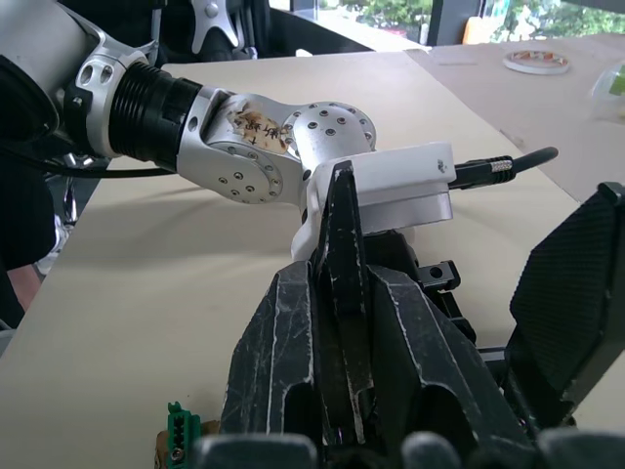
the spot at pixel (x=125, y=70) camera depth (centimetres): 21
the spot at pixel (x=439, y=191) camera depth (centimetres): 13
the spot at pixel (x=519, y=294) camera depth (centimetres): 10
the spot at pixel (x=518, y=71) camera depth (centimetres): 51
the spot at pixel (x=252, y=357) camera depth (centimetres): 6
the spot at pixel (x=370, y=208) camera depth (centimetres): 13
